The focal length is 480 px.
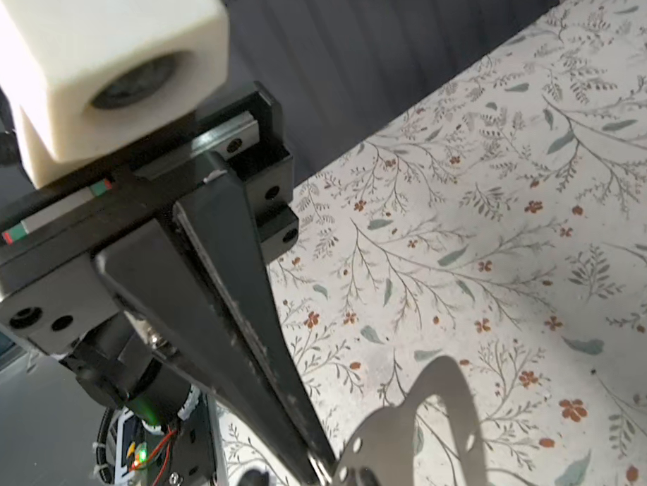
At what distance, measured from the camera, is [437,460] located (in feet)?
1.187

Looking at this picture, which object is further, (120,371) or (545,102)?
(545,102)

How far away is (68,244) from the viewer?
0.123m

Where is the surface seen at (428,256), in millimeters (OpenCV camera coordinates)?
(107, 12, 498)

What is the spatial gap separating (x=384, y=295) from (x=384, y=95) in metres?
0.379

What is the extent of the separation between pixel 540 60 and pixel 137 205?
2.109 feet

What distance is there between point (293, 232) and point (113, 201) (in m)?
0.078

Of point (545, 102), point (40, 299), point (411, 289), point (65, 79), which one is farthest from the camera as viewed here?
point (545, 102)

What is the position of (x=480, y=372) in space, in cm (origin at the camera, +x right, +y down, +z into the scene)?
(12.5, 9.7, 39.1)

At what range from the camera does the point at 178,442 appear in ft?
1.558

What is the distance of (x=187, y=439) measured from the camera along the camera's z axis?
0.472 metres

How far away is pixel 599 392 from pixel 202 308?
32.2 cm

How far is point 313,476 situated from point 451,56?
0.747m

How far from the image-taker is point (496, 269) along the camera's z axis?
0.448 meters

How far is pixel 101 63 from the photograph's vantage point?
0.214ft

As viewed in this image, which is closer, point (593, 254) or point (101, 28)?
point (101, 28)

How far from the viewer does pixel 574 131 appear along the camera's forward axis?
0.517 metres

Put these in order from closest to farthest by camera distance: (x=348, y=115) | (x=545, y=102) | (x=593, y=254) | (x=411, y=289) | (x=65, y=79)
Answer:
(x=65, y=79) < (x=593, y=254) < (x=411, y=289) < (x=545, y=102) < (x=348, y=115)

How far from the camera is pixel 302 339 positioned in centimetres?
50.1

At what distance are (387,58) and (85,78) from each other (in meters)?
0.715

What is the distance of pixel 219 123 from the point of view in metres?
0.153

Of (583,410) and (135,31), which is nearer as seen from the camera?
(135,31)

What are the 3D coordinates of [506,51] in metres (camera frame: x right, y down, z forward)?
(0.262, -0.260, 0.684)
